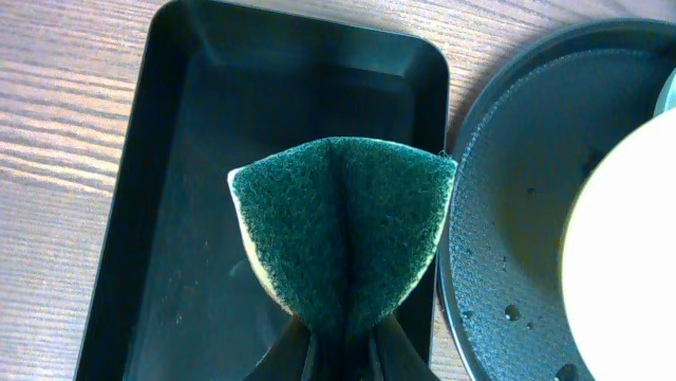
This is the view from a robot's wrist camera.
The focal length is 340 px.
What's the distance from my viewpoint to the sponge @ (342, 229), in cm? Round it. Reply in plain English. The camera is separated from the sponge @ (342, 229) by 9 centimeters.
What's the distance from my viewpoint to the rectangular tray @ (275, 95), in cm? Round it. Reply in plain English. The camera is separated from the rectangular tray @ (275, 95) by 25 centimeters.
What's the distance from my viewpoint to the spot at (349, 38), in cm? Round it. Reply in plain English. The camera is separated from the spot at (349, 38) by 23 centimeters.
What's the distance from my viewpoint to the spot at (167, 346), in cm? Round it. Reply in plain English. The camera is separated from the spot at (167, 346) by 22 centimeters.
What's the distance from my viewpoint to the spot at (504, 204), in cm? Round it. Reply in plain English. The camera is separated from the spot at (504, 204) by 26 centimeters.
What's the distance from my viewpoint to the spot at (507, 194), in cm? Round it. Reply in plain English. The camera is separated from the spot at (507, 194) by 26 centimeters.
